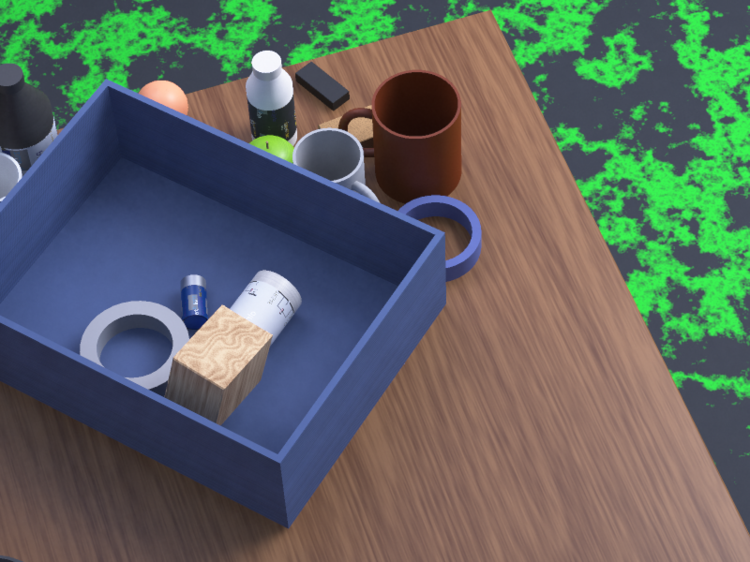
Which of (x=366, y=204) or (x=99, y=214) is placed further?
(x=99, y=214)

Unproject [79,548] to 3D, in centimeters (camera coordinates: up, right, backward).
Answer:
(-25.3, -28.0, -226.0)

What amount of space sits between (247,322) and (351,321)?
6.26 inches

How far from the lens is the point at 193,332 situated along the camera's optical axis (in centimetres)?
239.7

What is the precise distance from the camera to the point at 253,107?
2.477m

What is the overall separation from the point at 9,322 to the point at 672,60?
1462mm

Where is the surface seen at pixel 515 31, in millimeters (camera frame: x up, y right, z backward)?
(366, 205, -3496)

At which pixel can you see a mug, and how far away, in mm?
[414,115], 2502 mm

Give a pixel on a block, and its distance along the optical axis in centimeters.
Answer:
[218,365], 223.0 centimeters

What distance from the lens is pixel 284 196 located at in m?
2.410

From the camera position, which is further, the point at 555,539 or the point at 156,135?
the point at 156,135

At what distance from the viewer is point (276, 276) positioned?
236.6 centimetres

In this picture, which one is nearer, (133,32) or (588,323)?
(588,323)

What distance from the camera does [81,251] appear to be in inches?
96.86

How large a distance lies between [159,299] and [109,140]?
0.616ft

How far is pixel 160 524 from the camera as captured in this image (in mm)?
2272

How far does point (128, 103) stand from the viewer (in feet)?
8.003

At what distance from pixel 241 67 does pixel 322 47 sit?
0.402ft

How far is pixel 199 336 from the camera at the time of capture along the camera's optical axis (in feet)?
7.377
